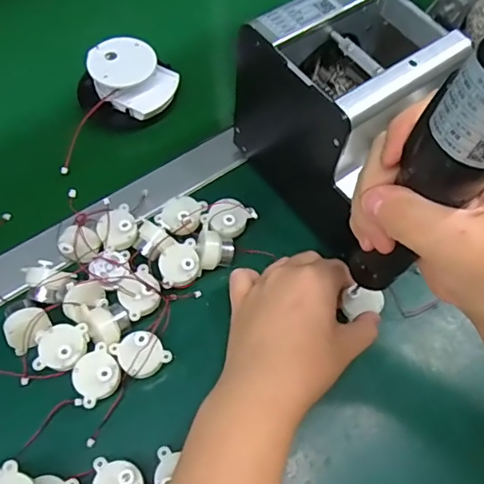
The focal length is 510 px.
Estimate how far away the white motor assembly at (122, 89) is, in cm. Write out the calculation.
Opposite edges: (77, 85), (179, 84)
True size ≈ 9.9 cm
Apparent size = √((179 − 77)² + (85 − 84)²) = 102 px
Depth = focal length × true size / apparent size = 510 × 9.9 / 102 = 49.5 cm
